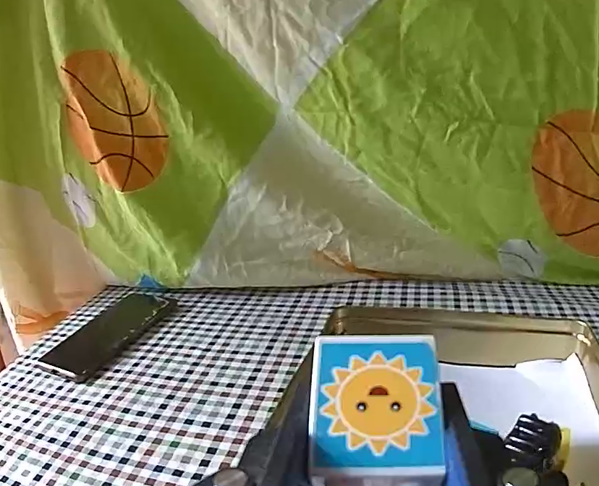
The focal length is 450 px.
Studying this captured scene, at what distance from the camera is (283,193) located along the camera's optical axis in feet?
1.514

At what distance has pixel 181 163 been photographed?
45.7 centimetres

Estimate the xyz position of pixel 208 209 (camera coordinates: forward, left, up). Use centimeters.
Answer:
(46.9, 9.8, 3.7)

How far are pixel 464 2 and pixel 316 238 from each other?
287mm

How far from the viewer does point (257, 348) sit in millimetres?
381

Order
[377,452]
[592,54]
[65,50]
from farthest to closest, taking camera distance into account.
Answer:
1. [65,50]
2. [592,54]
3. [377,452]

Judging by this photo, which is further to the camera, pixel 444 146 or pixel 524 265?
pixel 524 265

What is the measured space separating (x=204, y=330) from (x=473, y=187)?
0.300m

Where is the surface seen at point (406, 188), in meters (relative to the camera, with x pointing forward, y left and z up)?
(0.435, -0.107, 0.056)

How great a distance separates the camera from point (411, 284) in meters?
0.479

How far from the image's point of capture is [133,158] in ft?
1.479

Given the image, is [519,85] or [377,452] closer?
[377,452]

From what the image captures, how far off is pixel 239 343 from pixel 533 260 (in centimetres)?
32.3

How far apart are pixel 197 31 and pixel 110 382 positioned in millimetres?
345

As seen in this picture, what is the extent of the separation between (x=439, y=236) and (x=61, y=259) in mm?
475

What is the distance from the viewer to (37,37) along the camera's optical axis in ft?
1.398

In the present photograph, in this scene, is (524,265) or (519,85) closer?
(519,85)

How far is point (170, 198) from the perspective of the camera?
464mm

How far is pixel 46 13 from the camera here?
40.7 cm

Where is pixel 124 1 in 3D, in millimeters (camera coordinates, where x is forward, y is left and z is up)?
(406, 200, 263)

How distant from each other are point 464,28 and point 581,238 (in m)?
0.252

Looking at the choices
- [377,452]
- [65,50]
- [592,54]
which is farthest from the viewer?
[65,50]

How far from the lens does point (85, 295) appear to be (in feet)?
1.770
